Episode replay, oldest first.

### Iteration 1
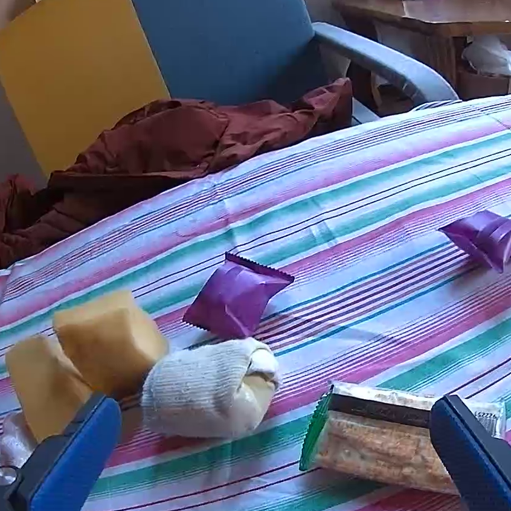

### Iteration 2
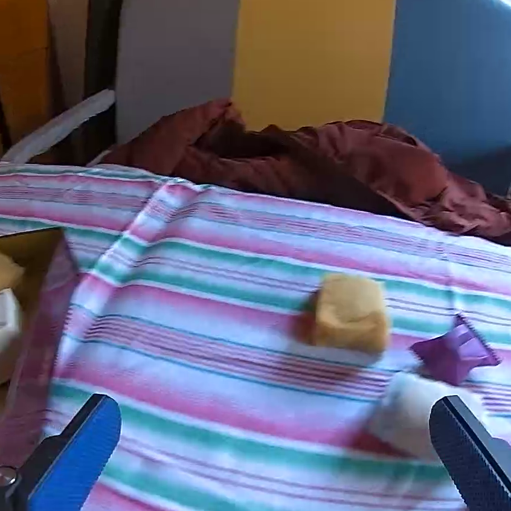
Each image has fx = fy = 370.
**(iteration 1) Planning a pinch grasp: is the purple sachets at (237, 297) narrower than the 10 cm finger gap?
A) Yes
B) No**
A

